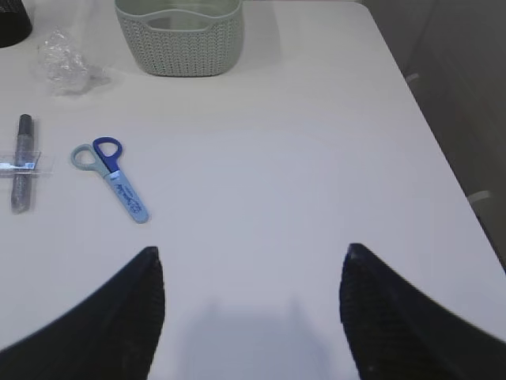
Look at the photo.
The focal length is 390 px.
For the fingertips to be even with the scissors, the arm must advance 11 in.
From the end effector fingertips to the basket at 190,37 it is 15 in.
